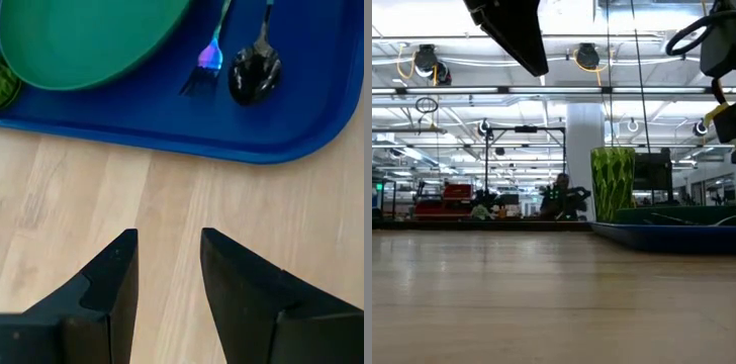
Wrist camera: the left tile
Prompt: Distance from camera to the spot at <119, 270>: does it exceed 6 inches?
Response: No.

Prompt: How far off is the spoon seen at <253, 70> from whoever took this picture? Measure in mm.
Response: Depth: 276 millimeters.

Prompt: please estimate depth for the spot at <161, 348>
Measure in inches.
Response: Maybe 10.6 inches.

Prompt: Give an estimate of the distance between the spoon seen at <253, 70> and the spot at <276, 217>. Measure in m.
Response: 0.121 meters

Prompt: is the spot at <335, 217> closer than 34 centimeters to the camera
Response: Yes.

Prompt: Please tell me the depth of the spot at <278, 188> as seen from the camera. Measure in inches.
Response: Roughly 10.8 inches from the viewpoint.

